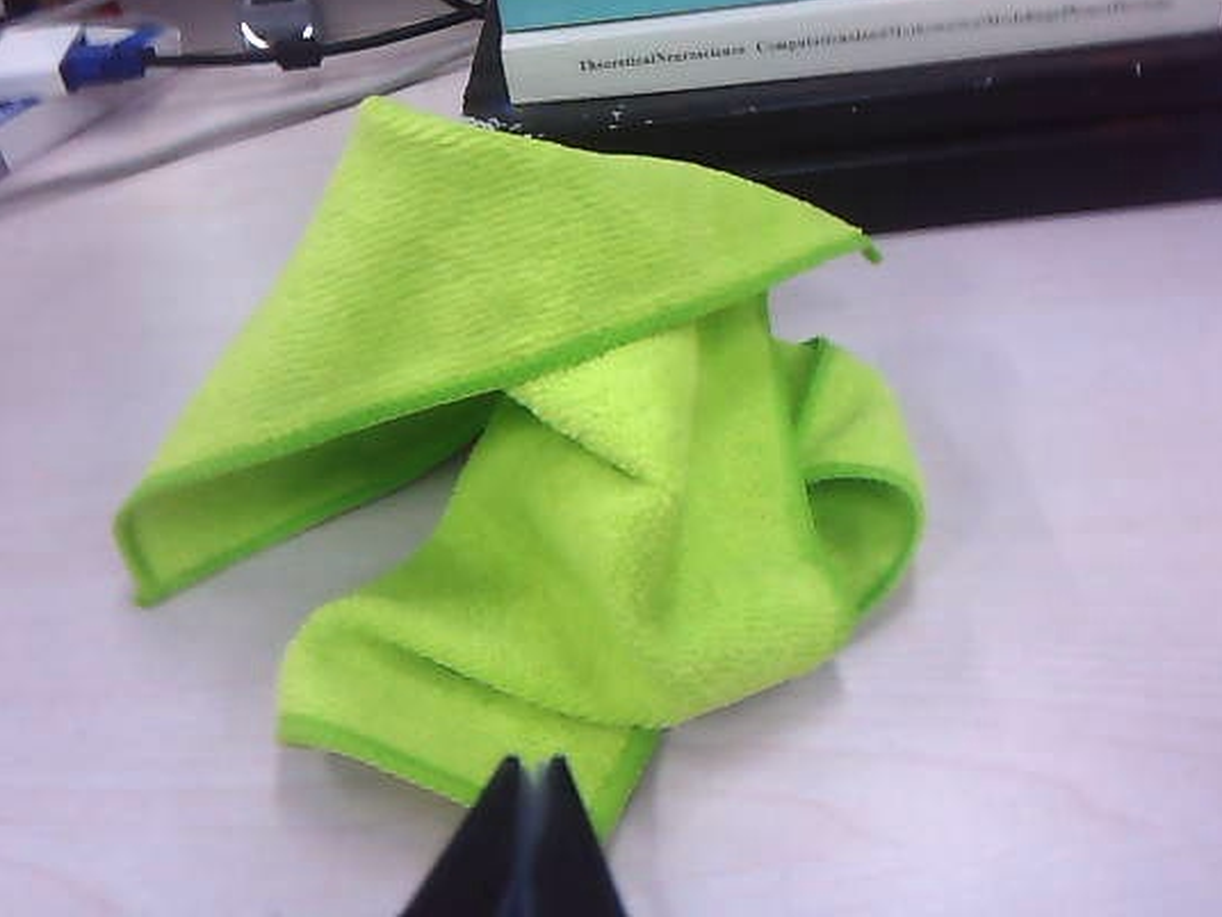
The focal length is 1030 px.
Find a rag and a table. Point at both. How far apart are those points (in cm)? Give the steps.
Rag: at (568, 459), depth ~ 21.9 cm
Table: at (1115, 575), depth ~ 24.1 cm
Difference in the image plane ~ 12.9 cm
Depth difference = 24.1 - 21.9 = 2.2 cm
Straight-line distance = sqrt(difference in the image plane**2 + depth difference**2) = sqrt(12.9**2 + 2.2**2) = 13.1 cm
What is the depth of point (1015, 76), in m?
0.354
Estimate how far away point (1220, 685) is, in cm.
21.6
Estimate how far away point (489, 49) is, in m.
0.412
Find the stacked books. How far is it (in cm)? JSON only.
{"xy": [869, 5], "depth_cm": 35.9}
